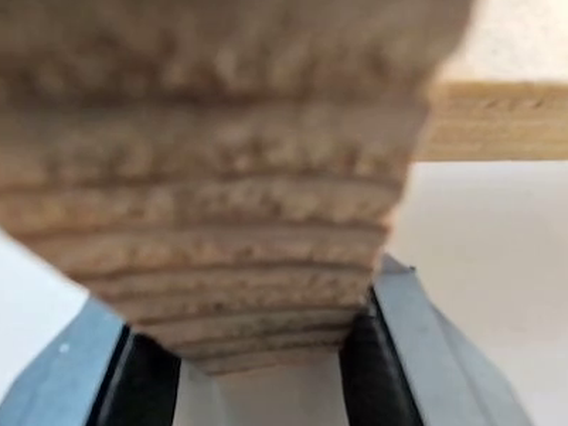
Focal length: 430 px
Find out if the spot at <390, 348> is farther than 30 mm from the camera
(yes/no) yes
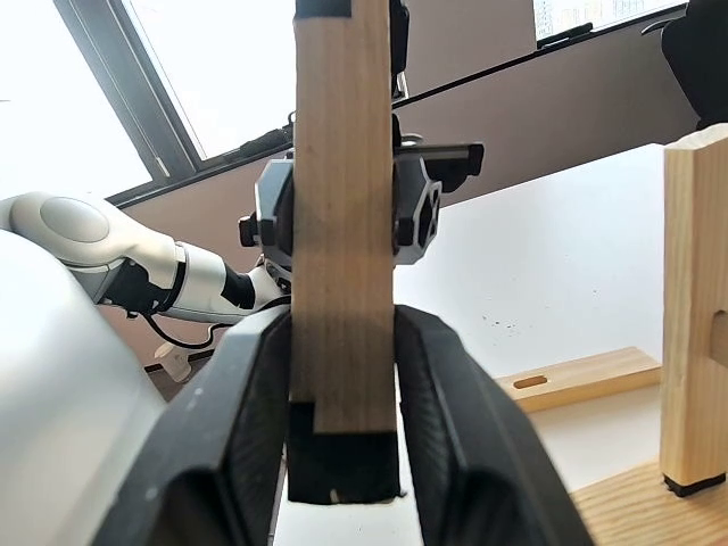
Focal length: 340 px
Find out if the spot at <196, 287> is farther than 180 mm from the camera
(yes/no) yes
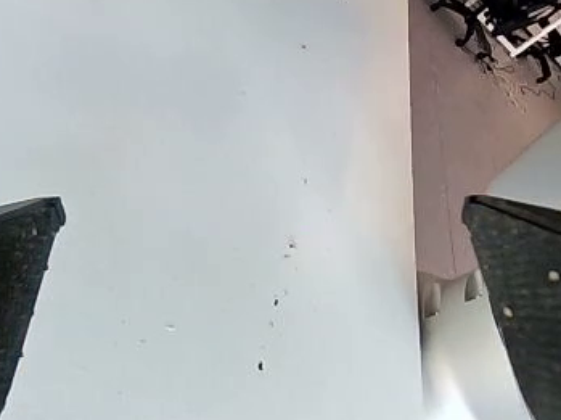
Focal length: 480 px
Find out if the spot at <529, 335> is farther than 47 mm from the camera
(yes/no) yes
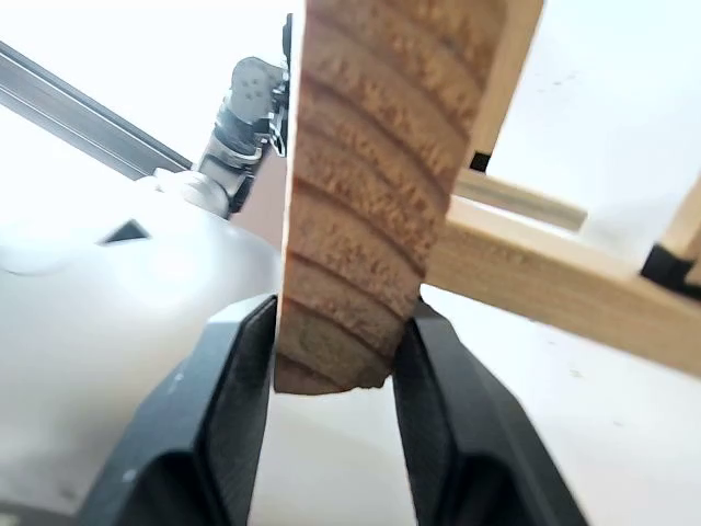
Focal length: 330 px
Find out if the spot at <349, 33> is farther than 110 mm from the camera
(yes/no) no
